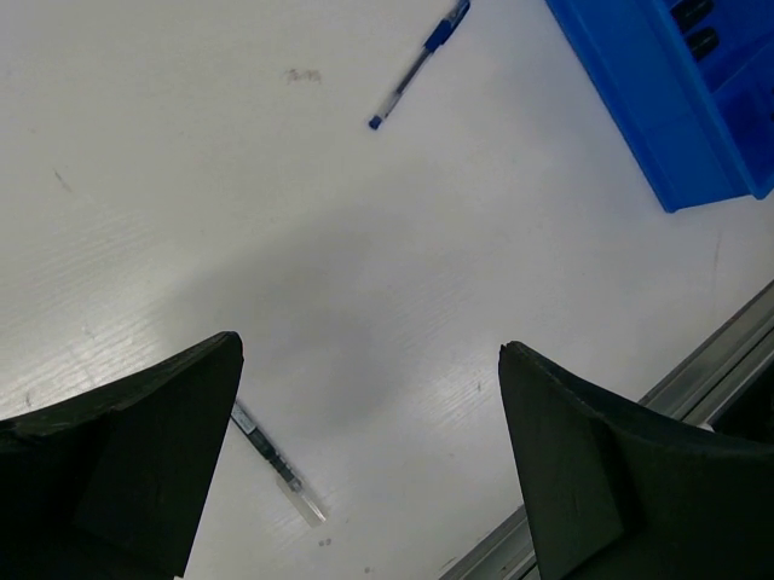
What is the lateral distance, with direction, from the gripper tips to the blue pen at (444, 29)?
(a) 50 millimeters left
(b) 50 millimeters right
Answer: (b)
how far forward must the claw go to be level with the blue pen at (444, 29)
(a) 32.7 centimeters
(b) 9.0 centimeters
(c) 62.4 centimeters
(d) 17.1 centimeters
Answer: (a)
